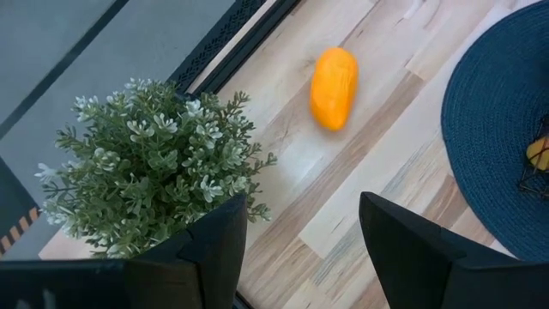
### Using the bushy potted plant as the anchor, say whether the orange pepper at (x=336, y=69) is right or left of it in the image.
Right.

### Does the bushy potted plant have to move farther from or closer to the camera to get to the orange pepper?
Farther.

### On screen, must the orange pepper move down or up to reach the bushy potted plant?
Down.

